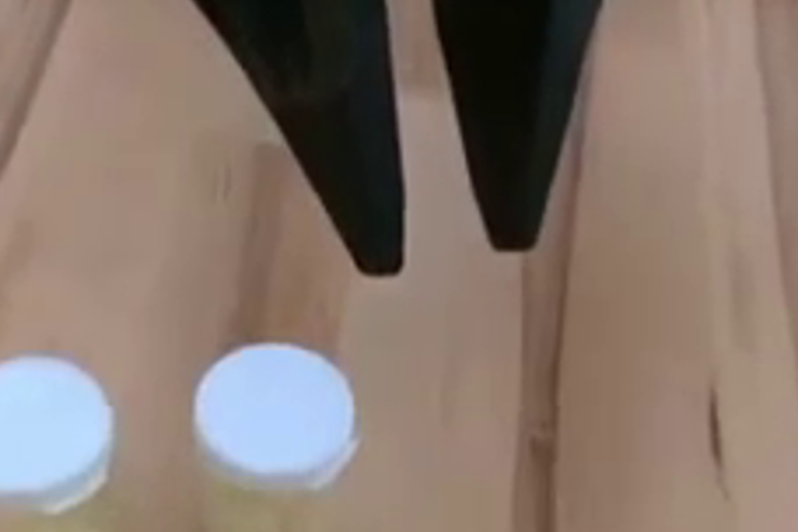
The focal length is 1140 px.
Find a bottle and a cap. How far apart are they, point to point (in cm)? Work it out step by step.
Bottle: at (271, 414), depth ≈ 18.6 cm
Cap: at (29, 407), depth ≈ 18.2 cm
Offset in the image plane ≈ 3.9 cm
Depth offset = 18.6 - 18.2 = 0.4 cm
Total distance = √(offset in the image plane² + depth offset²) = √(3.9² + 0.4²) = 3.9 cm
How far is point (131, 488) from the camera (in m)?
0.245
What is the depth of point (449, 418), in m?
0.262
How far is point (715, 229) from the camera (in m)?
0.303
